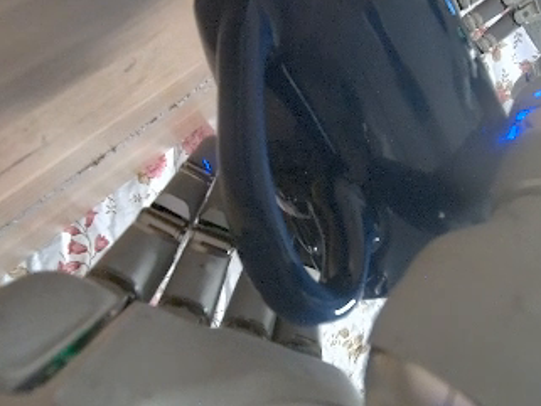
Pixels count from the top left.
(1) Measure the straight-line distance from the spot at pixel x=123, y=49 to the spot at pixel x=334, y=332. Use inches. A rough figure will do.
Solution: 24 inches or so.
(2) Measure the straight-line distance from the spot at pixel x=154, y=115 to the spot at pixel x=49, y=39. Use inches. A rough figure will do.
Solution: 8 inches or so.
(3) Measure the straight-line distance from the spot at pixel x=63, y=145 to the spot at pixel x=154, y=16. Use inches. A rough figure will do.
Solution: 4 inches or so.
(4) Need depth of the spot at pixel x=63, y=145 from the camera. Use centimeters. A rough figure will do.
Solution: Estimated at 24 centimeters.
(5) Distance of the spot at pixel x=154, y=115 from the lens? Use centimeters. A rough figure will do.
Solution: Close to 34 centimeters.
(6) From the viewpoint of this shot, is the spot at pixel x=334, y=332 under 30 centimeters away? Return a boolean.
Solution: False
